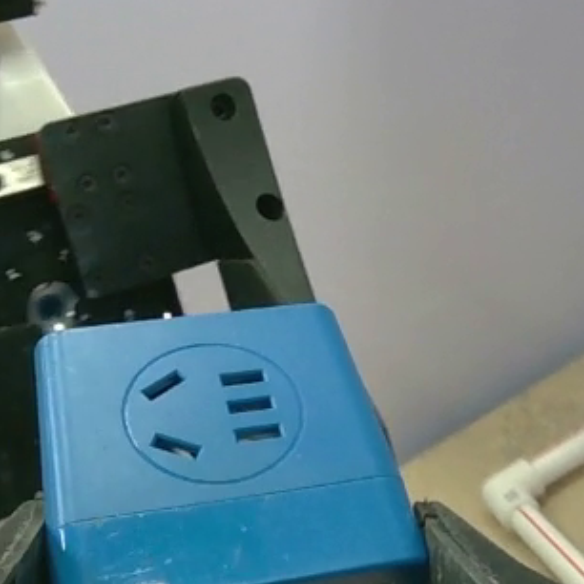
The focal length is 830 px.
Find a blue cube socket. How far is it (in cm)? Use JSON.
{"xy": [237, 548], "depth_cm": 11.8}
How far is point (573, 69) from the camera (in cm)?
73.0
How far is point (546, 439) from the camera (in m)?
0.753
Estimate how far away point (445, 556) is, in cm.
10.9
